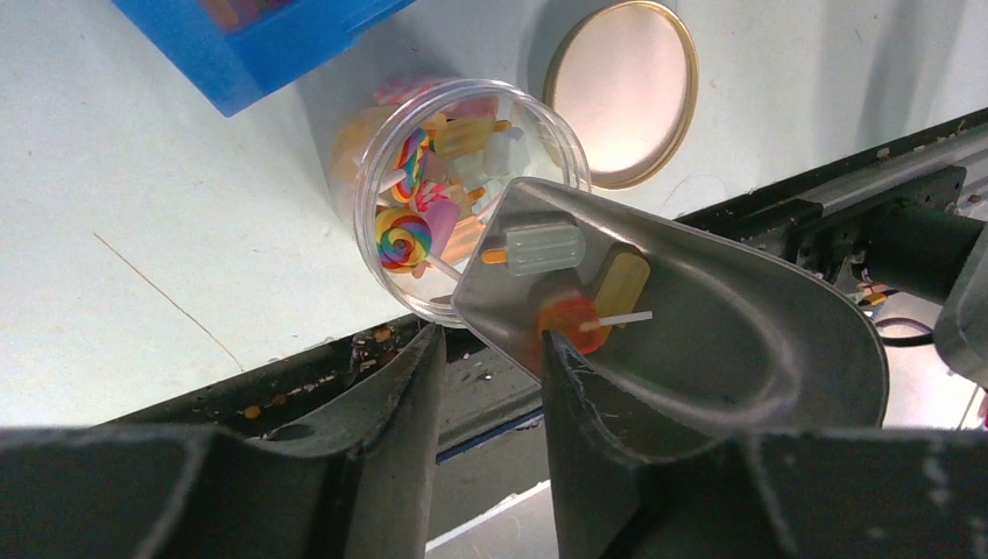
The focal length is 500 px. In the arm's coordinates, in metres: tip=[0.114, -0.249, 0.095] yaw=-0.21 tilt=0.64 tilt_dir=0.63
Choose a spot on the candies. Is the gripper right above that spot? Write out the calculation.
Candies: at (425, 214)
Where the gripper would land: (449, 297)
Error right in the picture ~ -0.001 m
Error up in the picture ~ 0.025 m
Picture right, in the arm's axes = (cos(yaw), sin(yaw)) = (cos(-0.21), sin(-0.21)) = (0.978, -0.208)
Picture up, in the arm's axes = (-sin(yaw), cos(yaw)) = (0.208, 0.978)
Move = error right * picture right + error up * picture up = -0.001 * (0.978, -0.208) + 0.025 * (0.208, 0.978) = (0.004, 0.025) m
Goal = tip + move = (0.114, -0.249) + (0.004, 0.025) = (0.118, -0.224) m
Distance to move = sqrt(0.004**2 + 0.025**2) = 0.025 m
Lined up (within 0.02 m)? 0.025 >= 0.02, so no
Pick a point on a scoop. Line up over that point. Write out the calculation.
Scoop: at (722, 338)
Where the gripper would land: (449, 297)
Error right in the picture ~ 0.086 m
Error up in the picture ~ -0.014 m
Picture right, in the arm's axes = (cos(yaw), sin(yaw)) = (cos(-0.21), sin(-0.21)) = (0.978, -0.208)
Picture up, in the arm's axes = (-sin(yaw), cos(yaw)) = (0.208, 0.978)
Move = error right * picture right + error up * picture up = 0.086 * (0.978, -0.208) + (-0.014) * (0.208, 0.978) = (0.081, -0.032) m
Goal = tip + move = (0.114, -0.249) + (0.081, -0.032) = (0.195, -0.281) m
Distance to move = sqrt(0.081**2 + (-0.032)**2) = 0.087 m
Lined up before moving (within 0.02 m)? 0.087 >= 0.02, so no
